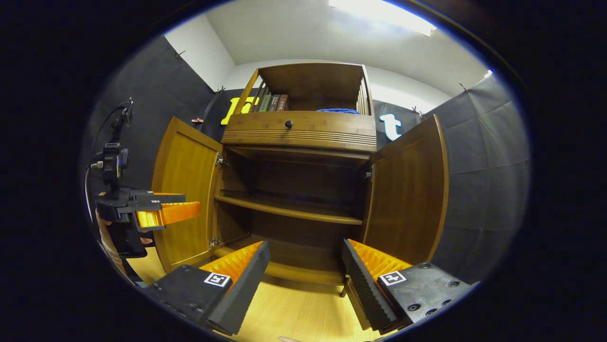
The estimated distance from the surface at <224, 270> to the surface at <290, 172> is 31.7 inches.
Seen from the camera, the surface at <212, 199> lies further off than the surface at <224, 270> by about 16.8 inches.
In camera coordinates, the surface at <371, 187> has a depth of 16.7 inches.
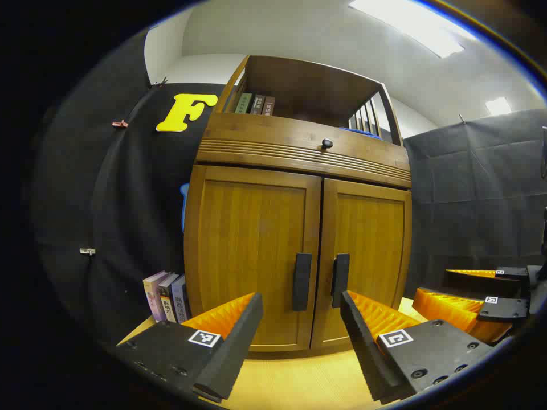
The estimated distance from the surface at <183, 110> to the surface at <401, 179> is 42.5 inches.
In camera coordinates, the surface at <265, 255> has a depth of 14.3 inches.
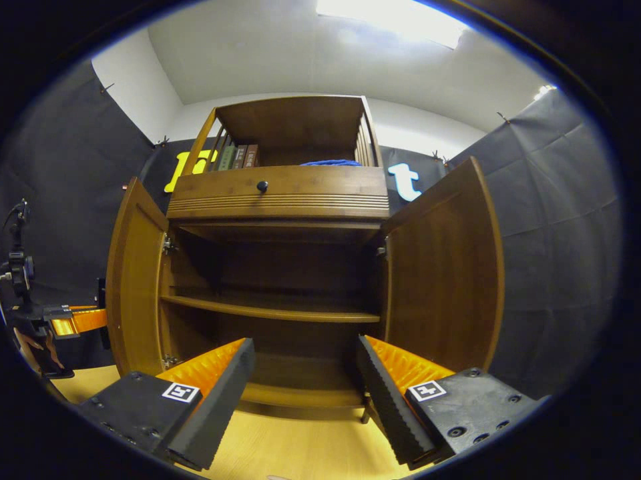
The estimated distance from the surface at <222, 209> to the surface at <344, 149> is 29.4 inches.
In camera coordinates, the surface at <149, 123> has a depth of 47.3 inches.
